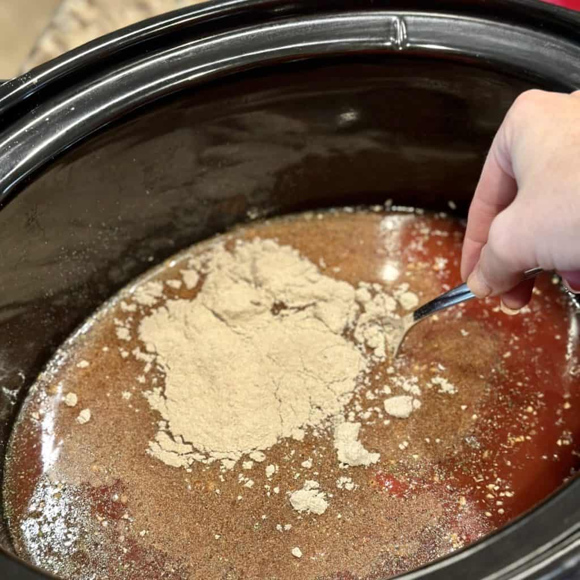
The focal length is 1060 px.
Planning a pinch grasp on the powder mound at (251, 354): how wide is it?
=> 135 mm
From the camera, how far is the powder clump at (352, 446)?
=> 545 mm
